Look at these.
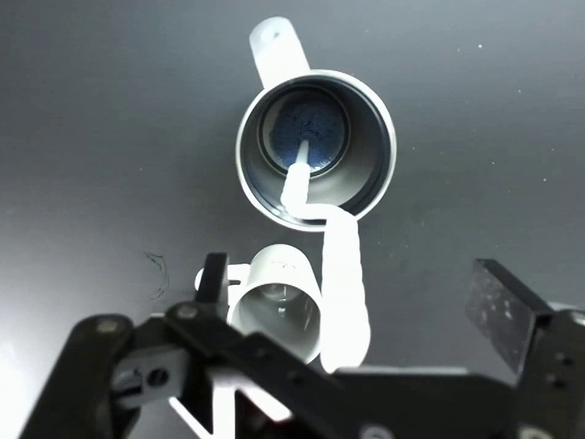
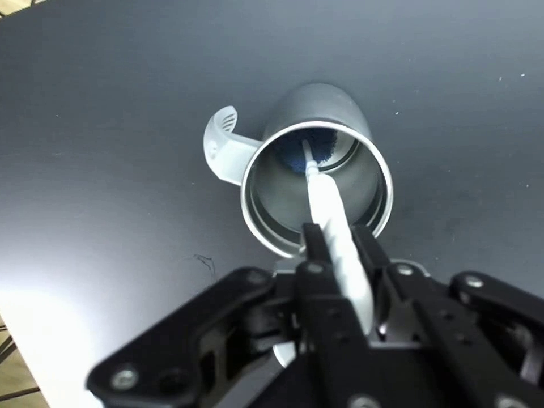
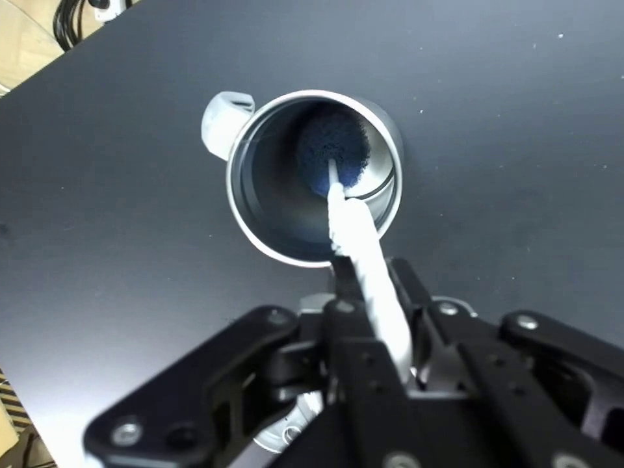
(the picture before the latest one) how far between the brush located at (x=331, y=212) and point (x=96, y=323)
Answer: 50.6 cm
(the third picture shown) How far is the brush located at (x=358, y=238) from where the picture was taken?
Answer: 17.3 cm
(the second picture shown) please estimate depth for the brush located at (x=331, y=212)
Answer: 17.5 cm
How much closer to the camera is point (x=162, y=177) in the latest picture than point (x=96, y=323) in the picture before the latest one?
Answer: 8.8 cm
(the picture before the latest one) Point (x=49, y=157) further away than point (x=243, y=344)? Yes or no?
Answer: Yes
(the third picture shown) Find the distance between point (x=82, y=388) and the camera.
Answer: 56.2 cm
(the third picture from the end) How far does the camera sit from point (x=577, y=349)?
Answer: 10.1 cm
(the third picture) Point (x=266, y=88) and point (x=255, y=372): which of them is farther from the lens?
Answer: Point (x=266, y=88)
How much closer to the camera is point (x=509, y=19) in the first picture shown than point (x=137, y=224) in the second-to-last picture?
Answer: 7.7 cm
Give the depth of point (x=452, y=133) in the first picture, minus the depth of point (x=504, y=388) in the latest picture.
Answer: 36.8 cm
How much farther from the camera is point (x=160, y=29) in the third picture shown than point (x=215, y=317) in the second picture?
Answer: 34.9 cm
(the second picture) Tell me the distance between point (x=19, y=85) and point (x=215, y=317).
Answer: 48.9 cm
